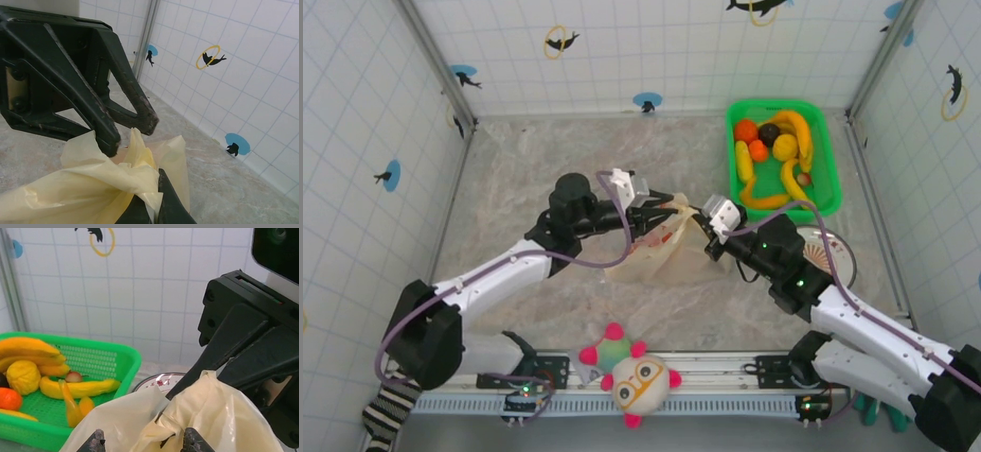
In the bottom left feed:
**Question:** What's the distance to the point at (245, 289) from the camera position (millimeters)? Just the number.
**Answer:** 151

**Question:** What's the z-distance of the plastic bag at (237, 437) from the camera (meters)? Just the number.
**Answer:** 0.100

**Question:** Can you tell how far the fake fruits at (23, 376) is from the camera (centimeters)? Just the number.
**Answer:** 50.5

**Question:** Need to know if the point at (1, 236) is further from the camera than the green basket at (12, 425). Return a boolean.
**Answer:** true

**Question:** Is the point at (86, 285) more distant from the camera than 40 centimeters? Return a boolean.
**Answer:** true

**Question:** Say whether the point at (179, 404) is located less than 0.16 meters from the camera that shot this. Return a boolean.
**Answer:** true

